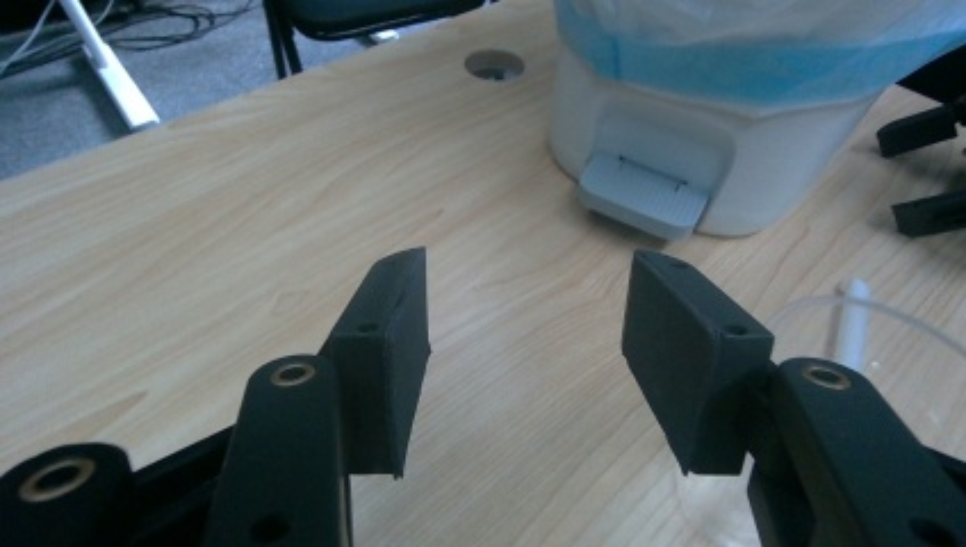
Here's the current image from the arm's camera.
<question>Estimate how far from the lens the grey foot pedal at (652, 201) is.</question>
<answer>approximately 26.8 centimeters</answer>
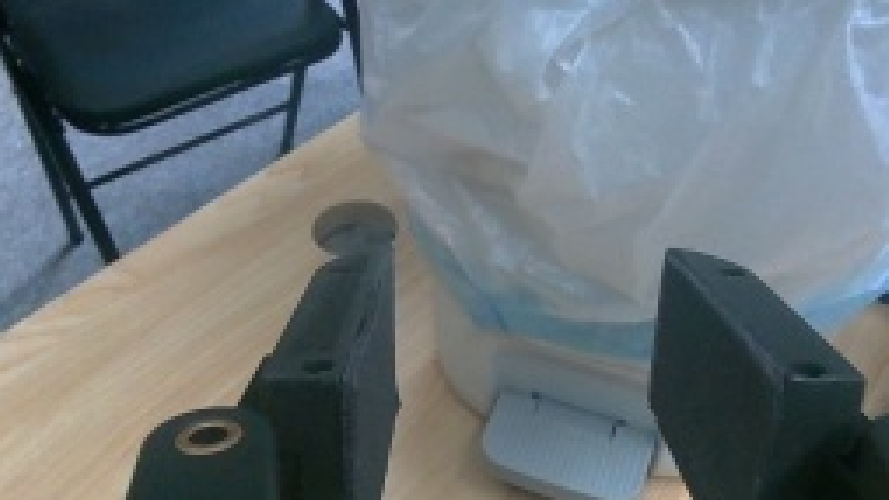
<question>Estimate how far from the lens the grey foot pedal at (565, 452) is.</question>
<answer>approximately 31.0 centimeters</answer>
